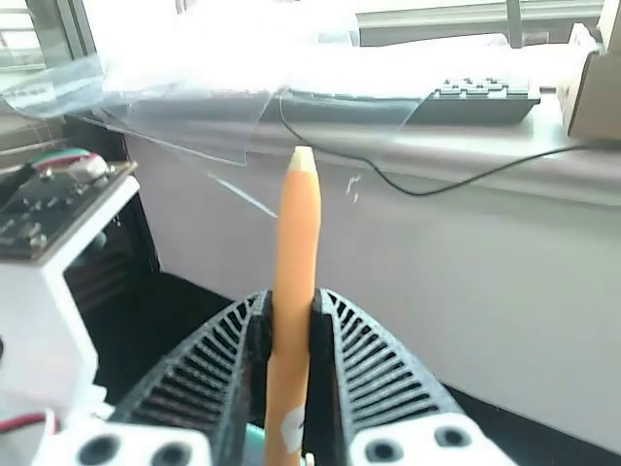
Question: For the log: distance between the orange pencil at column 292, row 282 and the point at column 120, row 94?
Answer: 37 cm

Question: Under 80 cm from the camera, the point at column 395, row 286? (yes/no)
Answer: Yes

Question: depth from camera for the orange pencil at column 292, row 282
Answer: 13 cm

